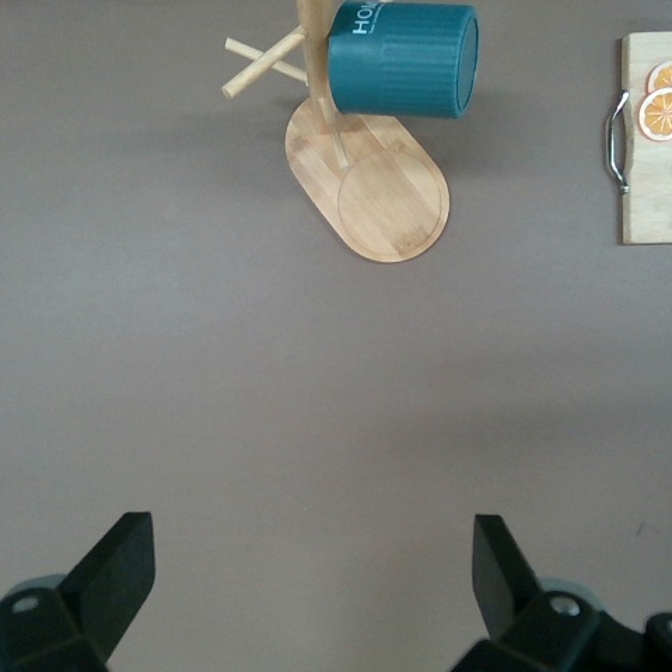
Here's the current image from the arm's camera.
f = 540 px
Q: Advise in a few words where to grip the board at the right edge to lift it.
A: By its metal handle.
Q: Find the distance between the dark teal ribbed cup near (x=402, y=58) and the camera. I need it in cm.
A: Roughly 38.9 centimetres from the viewpoint.
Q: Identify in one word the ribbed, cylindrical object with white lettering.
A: Mug
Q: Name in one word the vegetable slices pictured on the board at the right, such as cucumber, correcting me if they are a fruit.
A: Oranges
